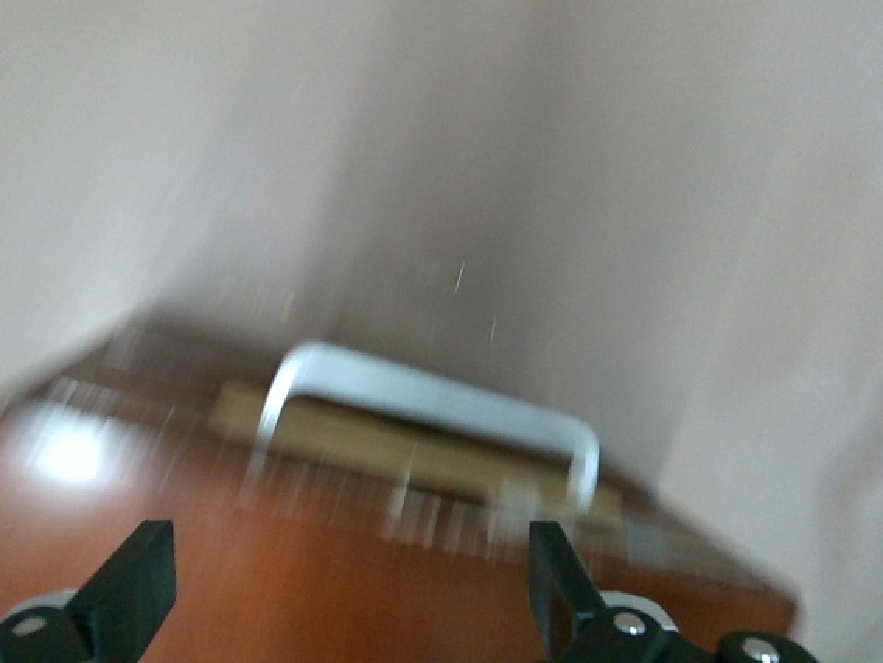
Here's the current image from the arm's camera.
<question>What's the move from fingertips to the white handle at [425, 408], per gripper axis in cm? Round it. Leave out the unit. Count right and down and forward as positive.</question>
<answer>3, 0, 13</answer>
